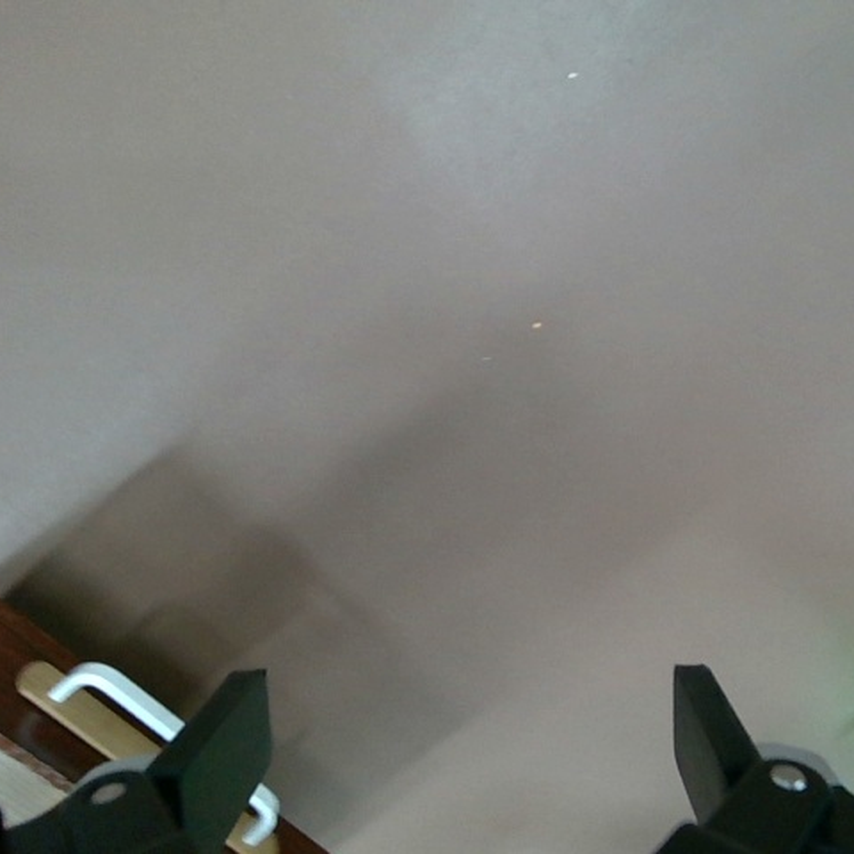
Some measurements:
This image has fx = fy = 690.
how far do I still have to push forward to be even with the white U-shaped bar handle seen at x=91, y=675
~24.6 cm
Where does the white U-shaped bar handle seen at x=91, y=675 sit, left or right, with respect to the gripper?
left
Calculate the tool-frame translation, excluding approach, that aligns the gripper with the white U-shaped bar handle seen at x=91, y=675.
24.8 cm to the left, then 12.0 cm down
